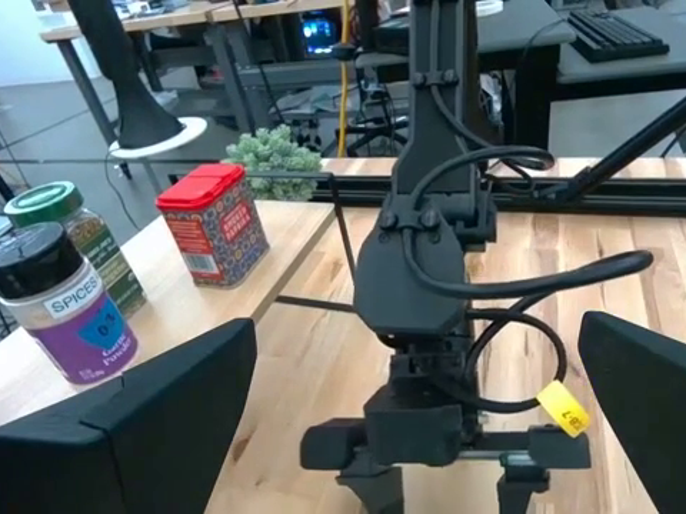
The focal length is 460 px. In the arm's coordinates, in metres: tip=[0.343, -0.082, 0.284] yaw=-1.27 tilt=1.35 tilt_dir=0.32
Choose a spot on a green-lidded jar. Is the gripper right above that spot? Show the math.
Green-lidded jar: pixel (50, 202)
Spot straight below the gripper: below the image
Error right in the image ≈ -0.231 m
Error up in the image ≈ 0.195 m
Image right, in the arm's axes = (cos(yaw), sin(yaw)) = (cos(-1.27), sin(-1.27)) = (0.296, -0.955)
Image up, in the arm's axes = (-sin(yaw), cos(yaw)) = (0.955, 0.296)
Move = error right × image right + error up × image up = -0.231 × (0.296, -0.955) + 0.195 × (0.955, 0.296) = (0.118, 0.278) m
Goal = tip + move = (0.343, -0.082) + (0.118, 0.278) = (0.461, 0.196) m
Length of the move = √(0.118² + 0.278²) = 0.302 m
Lined up (within 0.02 m)? 0.302 ≥ 0.02, so no
